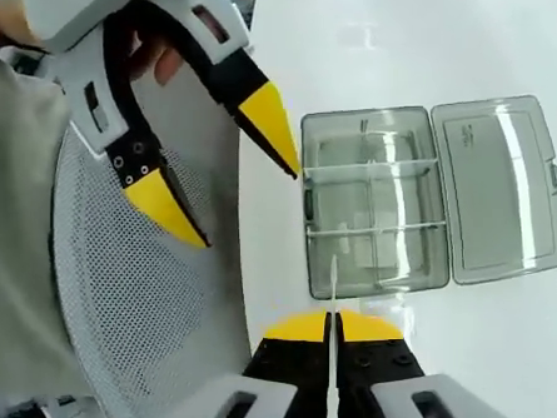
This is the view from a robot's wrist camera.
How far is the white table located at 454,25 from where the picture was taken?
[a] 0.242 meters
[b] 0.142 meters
[a] 0.242 meters
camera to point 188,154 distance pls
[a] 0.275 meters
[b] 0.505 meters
[a] 0.275 meters
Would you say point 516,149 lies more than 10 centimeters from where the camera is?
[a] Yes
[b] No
[a] Yes
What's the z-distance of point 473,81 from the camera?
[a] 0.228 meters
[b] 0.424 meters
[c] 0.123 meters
[a] 0.228 meters
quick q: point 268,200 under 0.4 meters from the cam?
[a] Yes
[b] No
[a] Yes
